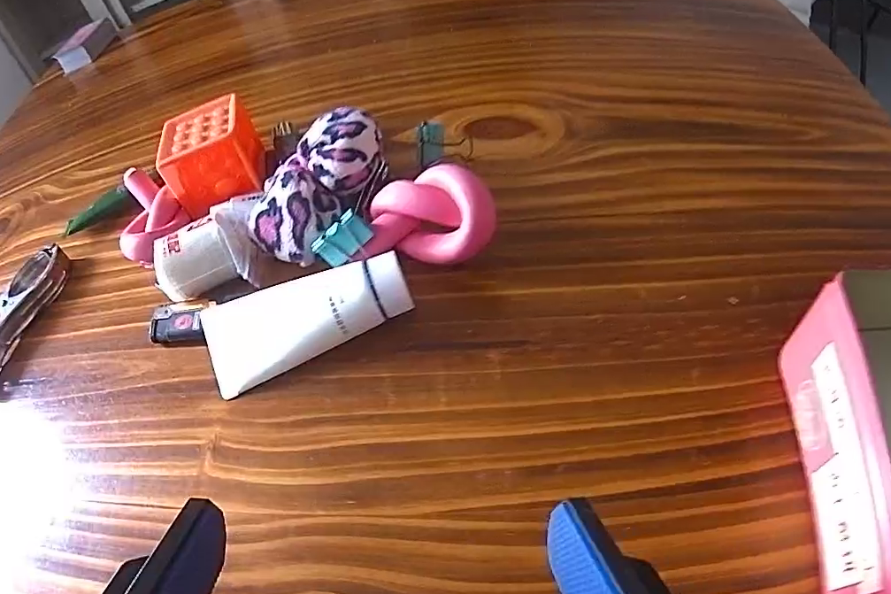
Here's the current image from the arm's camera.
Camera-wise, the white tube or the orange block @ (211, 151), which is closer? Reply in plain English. That's the white tube.
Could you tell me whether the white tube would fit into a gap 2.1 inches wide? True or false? True
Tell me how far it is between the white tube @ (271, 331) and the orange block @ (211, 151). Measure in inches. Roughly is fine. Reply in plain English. Estimated: 5 inches.
